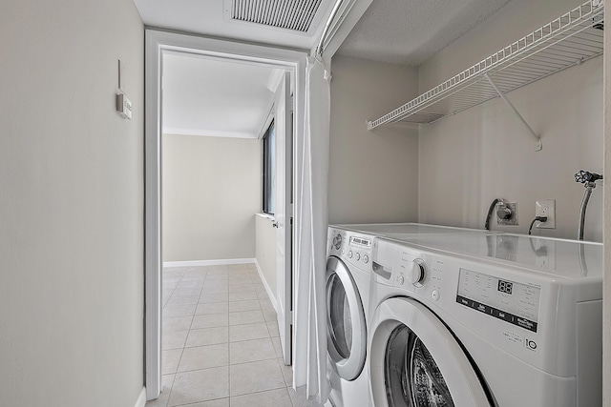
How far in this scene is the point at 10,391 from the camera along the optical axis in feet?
2.06

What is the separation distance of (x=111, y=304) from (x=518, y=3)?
218cm

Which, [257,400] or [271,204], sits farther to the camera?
[271,204]

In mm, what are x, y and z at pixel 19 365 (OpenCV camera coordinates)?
(-625, 355, 658)

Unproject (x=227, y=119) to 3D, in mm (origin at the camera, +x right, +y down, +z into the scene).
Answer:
(-1094, -1181, 4234)

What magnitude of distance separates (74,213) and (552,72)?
5.96 feet

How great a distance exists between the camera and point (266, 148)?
501cm

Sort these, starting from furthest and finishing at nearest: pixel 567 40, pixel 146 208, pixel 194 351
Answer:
pixel 194 351 → pixel 146 208 → pixel 567 40

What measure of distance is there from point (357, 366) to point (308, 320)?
424 mm

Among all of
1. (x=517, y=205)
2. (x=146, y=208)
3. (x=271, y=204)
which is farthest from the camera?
(x=271, y=204)

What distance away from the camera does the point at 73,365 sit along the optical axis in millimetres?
900

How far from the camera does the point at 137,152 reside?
1.56 meters

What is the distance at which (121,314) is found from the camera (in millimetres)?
1326

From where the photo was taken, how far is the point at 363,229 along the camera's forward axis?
1564mm

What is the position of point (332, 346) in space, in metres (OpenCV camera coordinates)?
(0.13, 0.70, 1.47)

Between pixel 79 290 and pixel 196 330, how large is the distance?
1831 mm

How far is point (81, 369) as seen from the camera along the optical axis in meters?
0.95

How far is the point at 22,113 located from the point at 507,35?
6.02ft

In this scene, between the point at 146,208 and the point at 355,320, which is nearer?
the point at 355,320

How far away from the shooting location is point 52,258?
80 centimetres

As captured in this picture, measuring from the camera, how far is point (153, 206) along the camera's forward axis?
1.68 metres

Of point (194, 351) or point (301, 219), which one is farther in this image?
point (194, 351)

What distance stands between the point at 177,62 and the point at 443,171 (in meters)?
2.17
